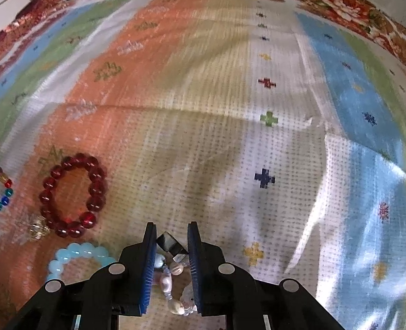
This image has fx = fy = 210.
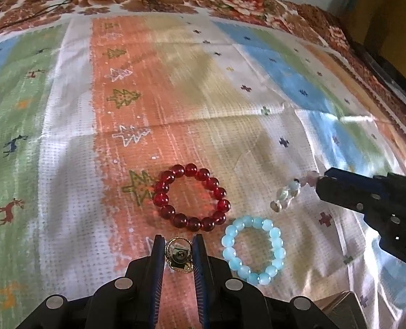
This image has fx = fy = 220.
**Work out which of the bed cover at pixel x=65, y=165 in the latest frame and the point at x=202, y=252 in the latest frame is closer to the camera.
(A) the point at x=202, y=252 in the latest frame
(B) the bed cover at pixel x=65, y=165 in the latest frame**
A

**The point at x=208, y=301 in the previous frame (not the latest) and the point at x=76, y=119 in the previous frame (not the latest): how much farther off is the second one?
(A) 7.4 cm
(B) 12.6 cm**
B

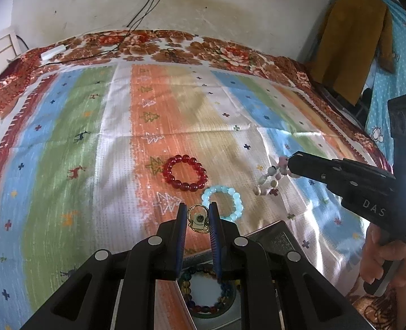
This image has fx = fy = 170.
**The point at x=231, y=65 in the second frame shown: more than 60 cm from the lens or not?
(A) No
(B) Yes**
A

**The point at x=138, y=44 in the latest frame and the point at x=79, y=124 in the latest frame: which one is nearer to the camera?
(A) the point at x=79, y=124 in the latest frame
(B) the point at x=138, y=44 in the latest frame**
A

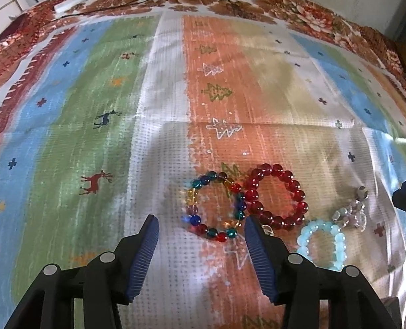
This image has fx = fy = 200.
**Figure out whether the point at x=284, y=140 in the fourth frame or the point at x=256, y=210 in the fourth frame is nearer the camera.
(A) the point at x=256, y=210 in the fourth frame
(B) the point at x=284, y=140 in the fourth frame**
A

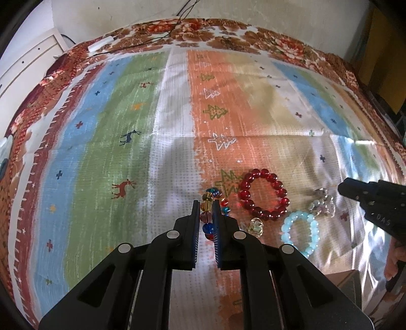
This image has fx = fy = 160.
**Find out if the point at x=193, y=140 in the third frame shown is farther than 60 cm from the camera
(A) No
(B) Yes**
A

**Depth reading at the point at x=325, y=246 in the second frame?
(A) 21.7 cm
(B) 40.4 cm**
A

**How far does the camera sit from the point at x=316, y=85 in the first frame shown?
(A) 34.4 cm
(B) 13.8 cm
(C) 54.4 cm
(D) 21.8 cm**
D

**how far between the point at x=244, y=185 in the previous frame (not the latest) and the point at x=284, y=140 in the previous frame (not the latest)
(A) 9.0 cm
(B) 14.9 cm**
A

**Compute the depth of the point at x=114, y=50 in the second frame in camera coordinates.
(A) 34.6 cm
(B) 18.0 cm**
A

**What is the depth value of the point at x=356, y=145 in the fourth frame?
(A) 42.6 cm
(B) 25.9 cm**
B

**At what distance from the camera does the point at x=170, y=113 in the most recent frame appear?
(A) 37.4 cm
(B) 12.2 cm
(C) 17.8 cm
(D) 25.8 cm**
D

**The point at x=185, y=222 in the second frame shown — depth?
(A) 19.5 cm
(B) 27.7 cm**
A

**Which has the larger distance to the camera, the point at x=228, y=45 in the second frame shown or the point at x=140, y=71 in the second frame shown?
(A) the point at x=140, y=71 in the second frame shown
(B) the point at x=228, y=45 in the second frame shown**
B

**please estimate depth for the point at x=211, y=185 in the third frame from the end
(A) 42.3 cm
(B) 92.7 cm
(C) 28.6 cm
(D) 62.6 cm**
C

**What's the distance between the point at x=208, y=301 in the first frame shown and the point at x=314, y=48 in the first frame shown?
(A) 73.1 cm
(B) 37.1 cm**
B

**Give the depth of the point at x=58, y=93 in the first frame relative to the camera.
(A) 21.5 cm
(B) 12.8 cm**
A

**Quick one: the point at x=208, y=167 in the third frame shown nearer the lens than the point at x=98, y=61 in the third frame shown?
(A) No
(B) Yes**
B

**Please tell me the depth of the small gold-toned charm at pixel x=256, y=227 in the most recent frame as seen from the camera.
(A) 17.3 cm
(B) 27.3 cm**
A

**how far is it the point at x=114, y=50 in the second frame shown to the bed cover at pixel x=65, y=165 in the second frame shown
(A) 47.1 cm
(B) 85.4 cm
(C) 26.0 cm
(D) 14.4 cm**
C

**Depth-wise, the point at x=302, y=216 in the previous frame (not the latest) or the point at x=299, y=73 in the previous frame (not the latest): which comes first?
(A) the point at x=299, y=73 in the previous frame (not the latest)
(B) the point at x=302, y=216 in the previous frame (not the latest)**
B

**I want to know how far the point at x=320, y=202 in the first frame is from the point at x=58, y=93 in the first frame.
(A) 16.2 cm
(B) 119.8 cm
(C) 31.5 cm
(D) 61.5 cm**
C

